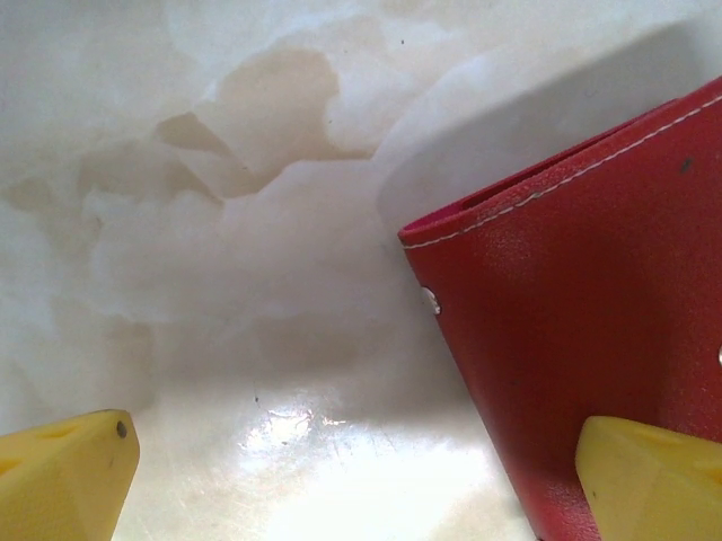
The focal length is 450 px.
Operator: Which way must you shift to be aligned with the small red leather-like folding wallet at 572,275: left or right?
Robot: right
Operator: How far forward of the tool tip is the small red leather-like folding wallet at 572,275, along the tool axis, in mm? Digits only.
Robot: 8
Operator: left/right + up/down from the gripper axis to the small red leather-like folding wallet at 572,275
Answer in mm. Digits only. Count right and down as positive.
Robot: (42, -34)
